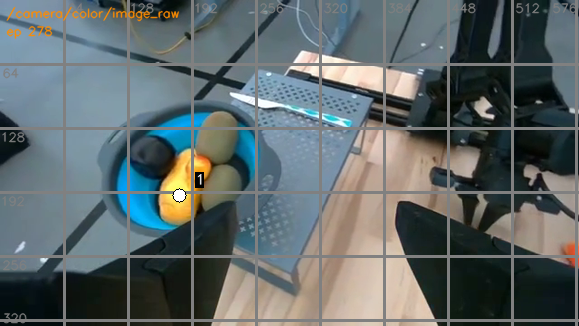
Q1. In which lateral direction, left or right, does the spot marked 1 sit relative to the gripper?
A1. Left.

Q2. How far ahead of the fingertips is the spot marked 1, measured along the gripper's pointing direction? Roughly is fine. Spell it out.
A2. Two hundred twenty-seven millimetres.

